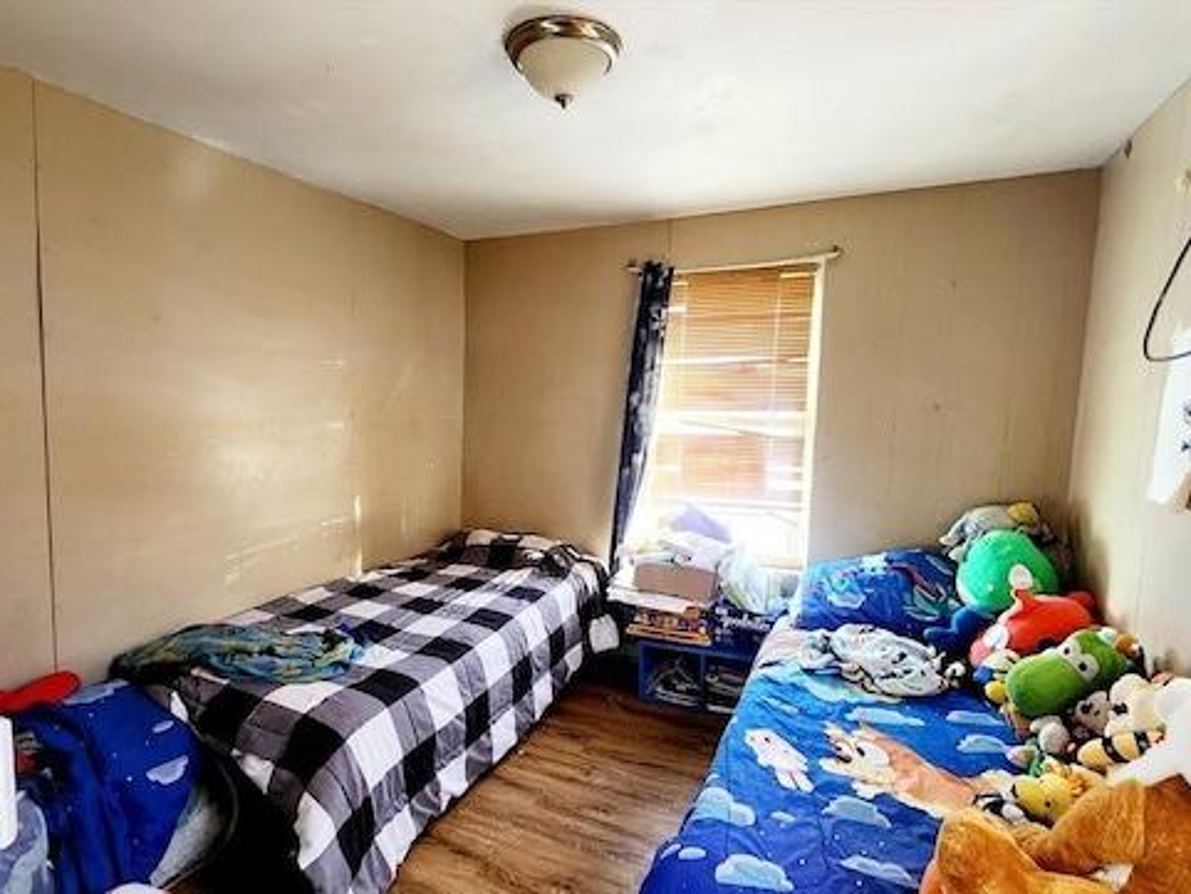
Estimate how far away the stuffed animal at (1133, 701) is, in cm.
138.3
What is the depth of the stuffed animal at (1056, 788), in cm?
128.6
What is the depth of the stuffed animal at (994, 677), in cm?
181.5
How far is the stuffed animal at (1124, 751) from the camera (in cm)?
134.9
